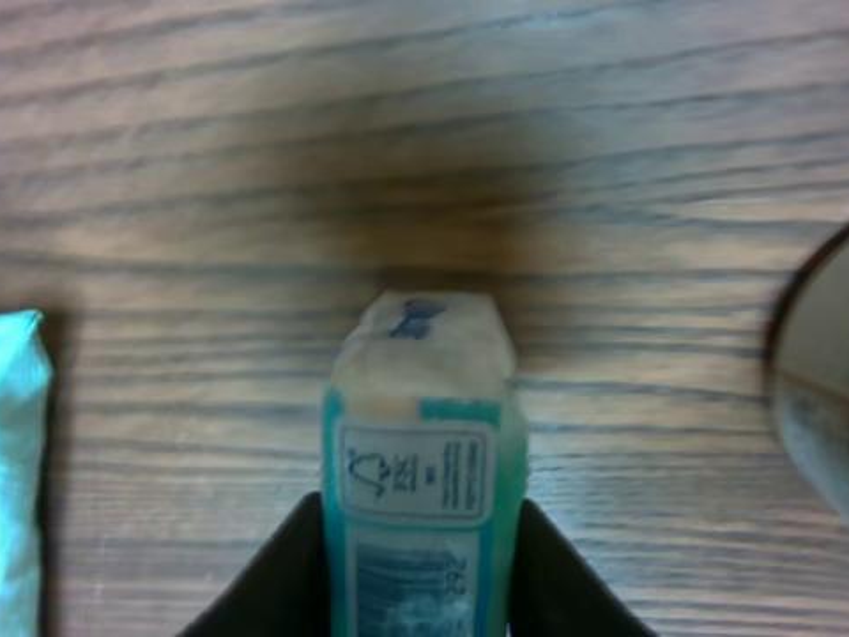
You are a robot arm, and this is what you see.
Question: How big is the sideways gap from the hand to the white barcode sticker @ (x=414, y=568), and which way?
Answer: To be in line with the white barcode sticker @ (x=414, y=568), the fingertips should slide 0.3 cm left.

